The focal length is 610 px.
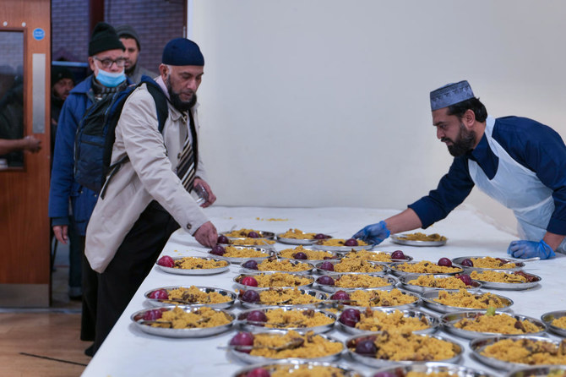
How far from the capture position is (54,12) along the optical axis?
354 inches

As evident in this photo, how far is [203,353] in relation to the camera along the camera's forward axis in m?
1.29

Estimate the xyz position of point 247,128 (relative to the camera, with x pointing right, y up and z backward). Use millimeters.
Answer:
(-296, 498, -5020)

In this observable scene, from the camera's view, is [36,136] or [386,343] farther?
[36,136]

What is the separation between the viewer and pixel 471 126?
281 centimetres

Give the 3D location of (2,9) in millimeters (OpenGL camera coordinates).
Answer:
(-2034, 1294, -4406)

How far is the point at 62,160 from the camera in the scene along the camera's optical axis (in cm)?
344

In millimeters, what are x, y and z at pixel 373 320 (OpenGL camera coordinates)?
(211, -308, -1417)

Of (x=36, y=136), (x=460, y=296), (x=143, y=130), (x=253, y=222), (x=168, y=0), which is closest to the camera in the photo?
(x=460, y=296)

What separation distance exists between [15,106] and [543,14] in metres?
4.23

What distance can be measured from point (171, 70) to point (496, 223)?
8.73 feet

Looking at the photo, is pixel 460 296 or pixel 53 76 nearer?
pixel 460 296

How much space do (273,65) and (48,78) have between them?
174 centimetres

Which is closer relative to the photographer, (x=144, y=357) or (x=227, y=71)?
(x=144, y=357)

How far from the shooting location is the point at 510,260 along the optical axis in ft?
8.11

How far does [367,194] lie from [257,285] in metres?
3.40

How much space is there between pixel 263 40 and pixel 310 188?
4.16ft

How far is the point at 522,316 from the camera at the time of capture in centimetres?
154

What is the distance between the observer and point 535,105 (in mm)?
5074

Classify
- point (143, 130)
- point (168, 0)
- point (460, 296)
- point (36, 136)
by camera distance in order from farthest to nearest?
point (168, 0), point (36, 136), point (143, 130), point (460, 296)

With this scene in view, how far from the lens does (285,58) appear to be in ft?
16.4

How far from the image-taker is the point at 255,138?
5023mm

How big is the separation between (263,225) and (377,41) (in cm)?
215
